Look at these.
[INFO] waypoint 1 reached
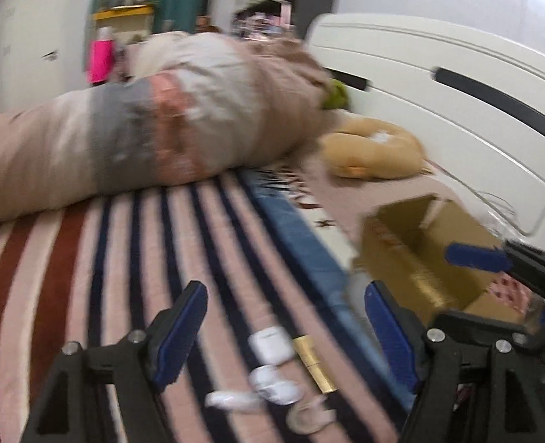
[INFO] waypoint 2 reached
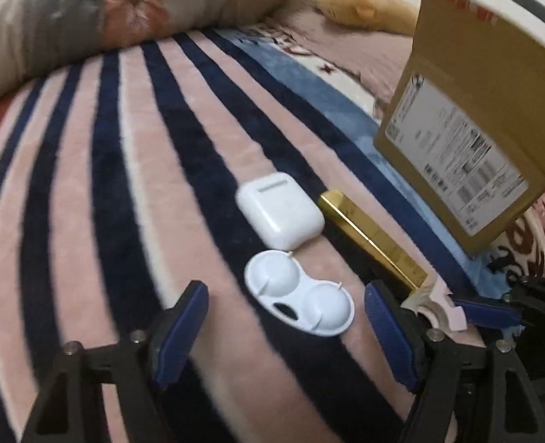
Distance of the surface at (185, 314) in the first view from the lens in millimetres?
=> 94
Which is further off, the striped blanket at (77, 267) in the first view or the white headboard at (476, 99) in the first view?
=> white headboard
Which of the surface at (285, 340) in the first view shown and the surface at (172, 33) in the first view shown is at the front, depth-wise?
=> surface at (285, 340) in the first view shown
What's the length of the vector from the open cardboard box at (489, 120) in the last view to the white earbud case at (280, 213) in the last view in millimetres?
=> 161
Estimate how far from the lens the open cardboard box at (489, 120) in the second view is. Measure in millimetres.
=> 120
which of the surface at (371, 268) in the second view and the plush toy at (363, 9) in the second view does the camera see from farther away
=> plush toy at (363, 9) in the second view
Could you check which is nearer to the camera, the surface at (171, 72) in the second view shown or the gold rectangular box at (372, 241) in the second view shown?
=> gold rectangular box at (372, 241) in the second view shown
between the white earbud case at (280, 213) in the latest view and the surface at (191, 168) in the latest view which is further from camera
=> surface at (191, 168) in the latest view
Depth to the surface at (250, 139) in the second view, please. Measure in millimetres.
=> 211
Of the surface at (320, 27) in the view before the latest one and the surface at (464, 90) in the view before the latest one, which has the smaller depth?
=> surface at (464, 90) in the view before the latest one
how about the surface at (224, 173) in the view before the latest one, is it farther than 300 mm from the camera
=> yes
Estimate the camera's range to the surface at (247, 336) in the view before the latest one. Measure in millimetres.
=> 321
